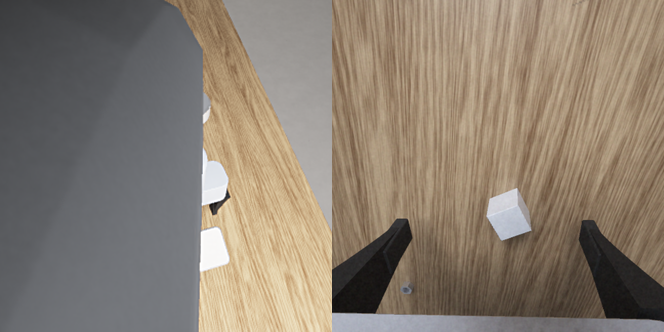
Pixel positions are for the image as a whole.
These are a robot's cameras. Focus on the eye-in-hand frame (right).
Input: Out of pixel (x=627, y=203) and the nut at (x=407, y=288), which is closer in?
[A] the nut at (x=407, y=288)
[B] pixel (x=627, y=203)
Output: B
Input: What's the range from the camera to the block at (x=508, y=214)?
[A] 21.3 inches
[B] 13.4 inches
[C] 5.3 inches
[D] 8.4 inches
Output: C
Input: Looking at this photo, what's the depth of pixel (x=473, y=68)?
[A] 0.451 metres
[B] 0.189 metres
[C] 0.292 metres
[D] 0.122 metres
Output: D
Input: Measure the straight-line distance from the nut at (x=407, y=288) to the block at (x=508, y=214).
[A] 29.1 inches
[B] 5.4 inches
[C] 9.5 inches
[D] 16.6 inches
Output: B
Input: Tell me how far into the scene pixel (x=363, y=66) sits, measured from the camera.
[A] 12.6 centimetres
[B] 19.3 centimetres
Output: A
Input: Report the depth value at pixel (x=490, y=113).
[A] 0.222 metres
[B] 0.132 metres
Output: B
